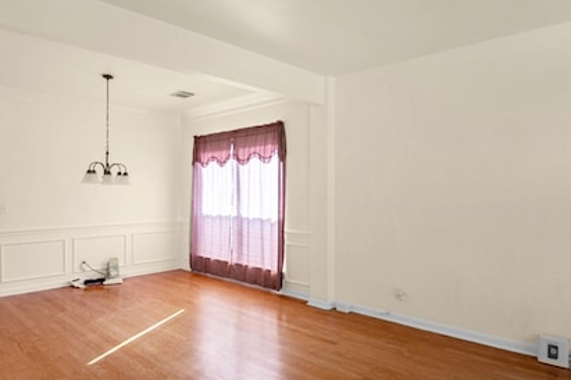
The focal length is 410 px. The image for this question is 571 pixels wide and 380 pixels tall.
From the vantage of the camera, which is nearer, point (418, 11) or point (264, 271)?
point (418, 11)

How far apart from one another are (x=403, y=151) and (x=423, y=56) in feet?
3.14

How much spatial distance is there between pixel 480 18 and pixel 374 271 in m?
2.61

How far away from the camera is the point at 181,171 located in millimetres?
7380

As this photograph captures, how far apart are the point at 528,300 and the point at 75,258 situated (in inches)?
228

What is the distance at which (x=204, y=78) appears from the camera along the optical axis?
15.9 feet

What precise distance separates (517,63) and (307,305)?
131 inches

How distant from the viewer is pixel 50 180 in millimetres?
5737

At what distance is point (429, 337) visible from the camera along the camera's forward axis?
3.84m

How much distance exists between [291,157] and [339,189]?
92cm

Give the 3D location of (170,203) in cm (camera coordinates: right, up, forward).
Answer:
(-207, -26, 724)

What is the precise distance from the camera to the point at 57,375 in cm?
294

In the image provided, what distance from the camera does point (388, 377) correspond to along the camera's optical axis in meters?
2.96

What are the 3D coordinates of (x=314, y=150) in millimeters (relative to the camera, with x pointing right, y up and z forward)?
(357, 471, 5065)

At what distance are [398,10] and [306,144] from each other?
2318mm

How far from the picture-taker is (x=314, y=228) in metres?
5.03

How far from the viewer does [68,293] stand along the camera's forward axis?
5.40 meters

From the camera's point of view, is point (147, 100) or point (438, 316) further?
point (147, 100)

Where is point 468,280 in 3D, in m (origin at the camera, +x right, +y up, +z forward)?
(1.74, -0.87, 3.81)

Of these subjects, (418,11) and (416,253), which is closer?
(418,11)

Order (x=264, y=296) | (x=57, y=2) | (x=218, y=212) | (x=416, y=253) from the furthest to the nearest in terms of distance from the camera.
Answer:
(x=218, y=212) → (x=264, y=296) → (x=416, y=253) → (x=57, y=2)

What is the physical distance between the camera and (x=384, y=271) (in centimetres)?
444

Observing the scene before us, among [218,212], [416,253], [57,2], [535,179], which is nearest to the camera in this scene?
[57,2]
